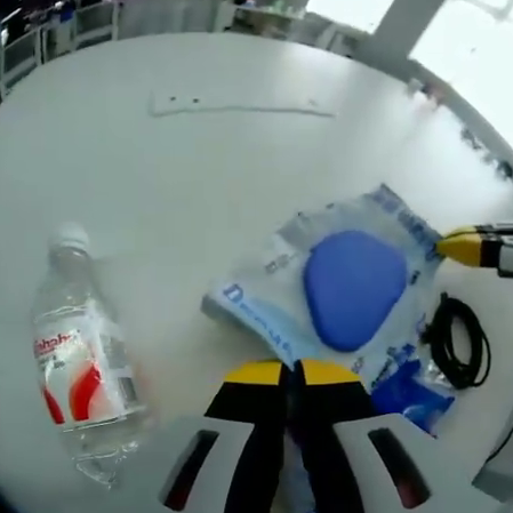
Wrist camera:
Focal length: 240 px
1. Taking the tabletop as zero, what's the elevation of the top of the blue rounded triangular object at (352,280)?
1.5 in
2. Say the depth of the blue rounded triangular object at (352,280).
6.2 in
